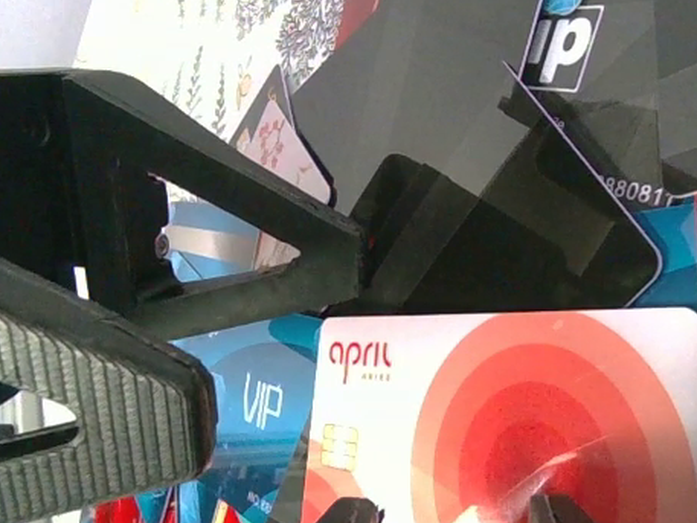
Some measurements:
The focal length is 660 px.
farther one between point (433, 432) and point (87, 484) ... point (433, 432)
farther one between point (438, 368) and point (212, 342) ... point (212, 342)
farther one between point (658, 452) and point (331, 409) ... point (331, 409)
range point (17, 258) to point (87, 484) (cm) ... 8
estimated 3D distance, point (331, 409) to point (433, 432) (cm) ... 3
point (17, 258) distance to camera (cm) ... 16
